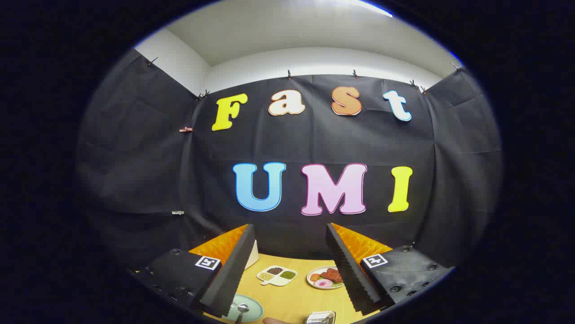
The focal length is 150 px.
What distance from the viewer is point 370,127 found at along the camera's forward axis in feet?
2.521

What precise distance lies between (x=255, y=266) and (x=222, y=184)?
629 mm

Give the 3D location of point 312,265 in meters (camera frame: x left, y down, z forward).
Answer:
(-0.112, 0.591, 0.608)

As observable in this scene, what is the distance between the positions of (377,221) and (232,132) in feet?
3.705

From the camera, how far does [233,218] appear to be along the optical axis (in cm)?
87.4

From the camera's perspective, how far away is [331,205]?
76.8cm

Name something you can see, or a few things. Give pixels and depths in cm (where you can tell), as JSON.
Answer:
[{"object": "white divided dish", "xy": [276, 275], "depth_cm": 50.4}, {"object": "wooden table", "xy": [296, 299]}]

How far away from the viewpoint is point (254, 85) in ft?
3.113

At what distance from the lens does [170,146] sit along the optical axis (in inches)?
32.75

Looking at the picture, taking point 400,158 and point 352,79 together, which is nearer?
point 400,158

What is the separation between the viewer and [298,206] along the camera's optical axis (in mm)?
802

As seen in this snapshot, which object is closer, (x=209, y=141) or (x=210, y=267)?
(x=210, y=267)

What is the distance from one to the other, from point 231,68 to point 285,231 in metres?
1.719

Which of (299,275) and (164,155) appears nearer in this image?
(299,275)

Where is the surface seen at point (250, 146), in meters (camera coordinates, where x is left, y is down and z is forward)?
(0.256, -0.151, 0.896)

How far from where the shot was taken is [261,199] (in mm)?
847

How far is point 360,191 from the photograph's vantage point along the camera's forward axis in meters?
0.744

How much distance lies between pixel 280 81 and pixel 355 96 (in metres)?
0.549
